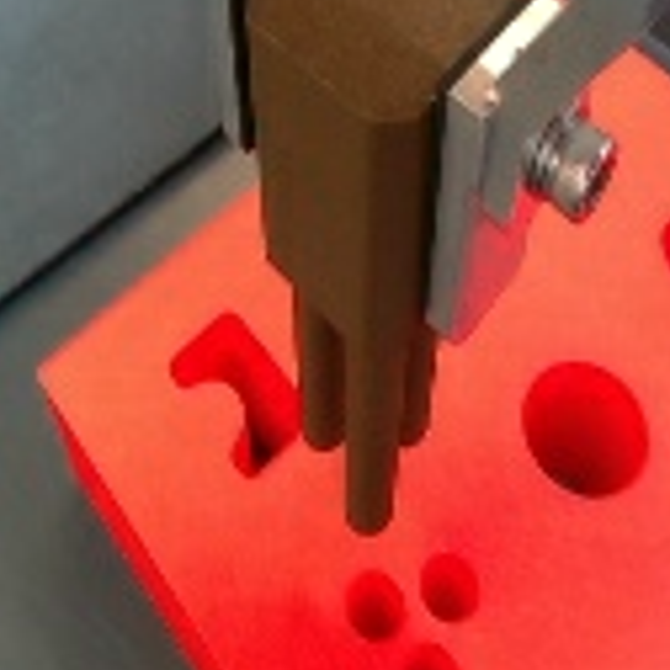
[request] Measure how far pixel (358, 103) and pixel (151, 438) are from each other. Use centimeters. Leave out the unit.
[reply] 14.8
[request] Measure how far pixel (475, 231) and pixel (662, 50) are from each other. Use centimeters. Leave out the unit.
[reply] 31.7
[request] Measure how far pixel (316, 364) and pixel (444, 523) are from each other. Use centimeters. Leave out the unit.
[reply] 7.4
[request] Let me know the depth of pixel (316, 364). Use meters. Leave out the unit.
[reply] 0.171
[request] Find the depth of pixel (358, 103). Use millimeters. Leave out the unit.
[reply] 110
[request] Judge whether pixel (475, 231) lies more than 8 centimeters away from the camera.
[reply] yes
